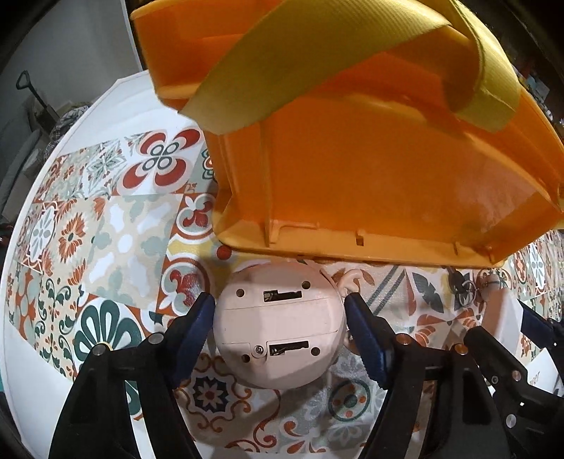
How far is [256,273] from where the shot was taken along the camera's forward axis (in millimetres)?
113

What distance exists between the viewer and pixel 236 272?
14.4cm

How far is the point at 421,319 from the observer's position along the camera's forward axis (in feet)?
0.432

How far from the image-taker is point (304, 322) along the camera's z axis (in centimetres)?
9.8

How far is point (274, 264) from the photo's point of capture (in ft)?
0.379

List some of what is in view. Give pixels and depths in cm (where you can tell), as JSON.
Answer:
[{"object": "round white table", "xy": [105, 102]}, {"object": "pink round toy", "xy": [278, 324], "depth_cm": 9.8}, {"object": "orange basket", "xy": [352, 176]}, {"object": "tile-patterned runner", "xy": [105, 230], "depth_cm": 15.5}]

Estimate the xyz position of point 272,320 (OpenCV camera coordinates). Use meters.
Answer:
(-0.003, 0.038, 0.099)

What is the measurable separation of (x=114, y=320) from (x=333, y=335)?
0.157 metres

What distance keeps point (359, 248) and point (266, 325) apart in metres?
0.079

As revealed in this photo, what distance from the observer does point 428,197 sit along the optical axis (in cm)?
8.9

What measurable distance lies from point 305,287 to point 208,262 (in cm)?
7.4

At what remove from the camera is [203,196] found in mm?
169

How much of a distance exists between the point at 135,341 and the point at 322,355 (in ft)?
0.424

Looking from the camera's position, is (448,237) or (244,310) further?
(448,237)

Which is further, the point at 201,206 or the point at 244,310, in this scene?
the point at 201,206

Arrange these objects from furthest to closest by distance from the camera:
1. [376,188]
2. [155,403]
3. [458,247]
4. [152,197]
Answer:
[152,197]
[458,247]
[376,188]
[155,403]

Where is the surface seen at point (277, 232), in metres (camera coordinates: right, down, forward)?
(-0.002, -0.005, 0.136)

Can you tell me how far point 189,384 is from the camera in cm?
11.1
